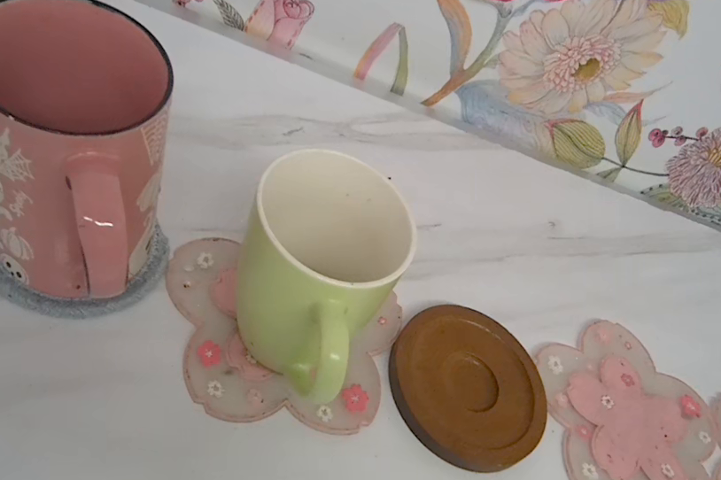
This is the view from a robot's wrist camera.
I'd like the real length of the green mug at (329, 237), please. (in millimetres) Maybe 115 mm.
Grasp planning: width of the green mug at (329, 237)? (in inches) Around 2.8 in, I'd say.
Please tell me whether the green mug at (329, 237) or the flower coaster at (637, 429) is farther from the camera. The flower coaster is further away.
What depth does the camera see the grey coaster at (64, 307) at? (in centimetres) About 33.3 cm.
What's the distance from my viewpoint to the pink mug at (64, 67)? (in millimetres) About 295 mm.
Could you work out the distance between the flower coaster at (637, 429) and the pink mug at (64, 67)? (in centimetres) It's about 42.0 cm.
